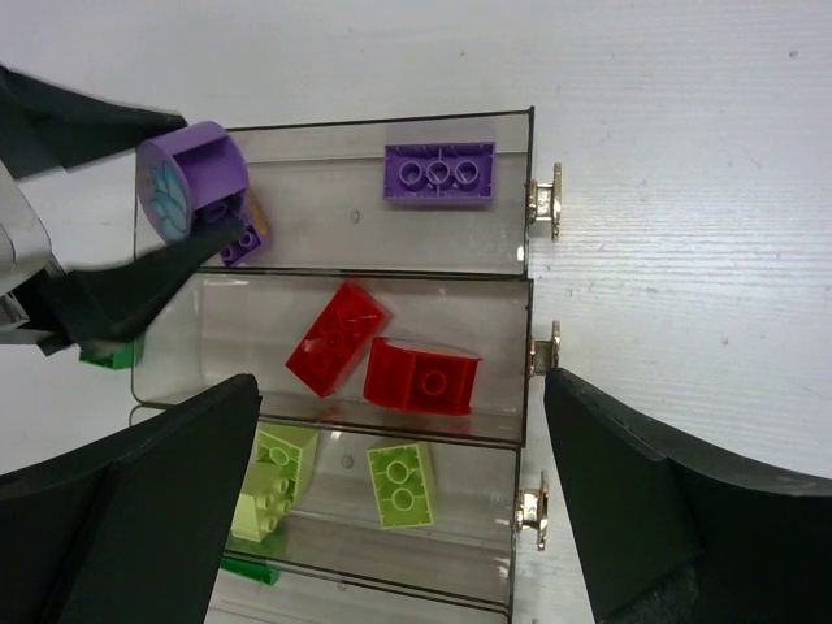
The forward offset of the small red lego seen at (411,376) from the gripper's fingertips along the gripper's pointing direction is 0.064 m.
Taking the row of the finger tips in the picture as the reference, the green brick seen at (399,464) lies below it.
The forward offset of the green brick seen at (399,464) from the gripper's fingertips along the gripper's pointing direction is 0.044 m.
